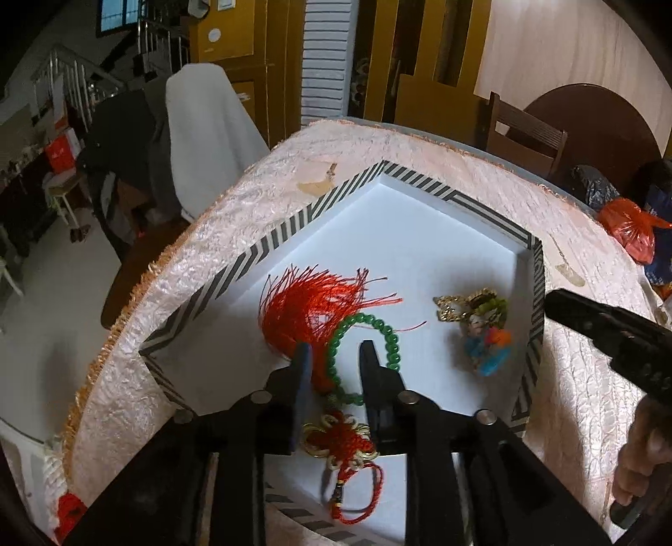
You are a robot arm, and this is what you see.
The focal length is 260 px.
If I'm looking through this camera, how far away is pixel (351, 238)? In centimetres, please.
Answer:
25.2 cm
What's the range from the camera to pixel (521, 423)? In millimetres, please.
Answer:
116 mm
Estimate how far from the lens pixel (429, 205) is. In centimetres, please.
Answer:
30.5 cm
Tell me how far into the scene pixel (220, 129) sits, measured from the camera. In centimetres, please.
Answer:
60.7 cm
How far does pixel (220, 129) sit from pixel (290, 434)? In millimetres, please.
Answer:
802 mm
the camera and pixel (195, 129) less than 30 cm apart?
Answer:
no
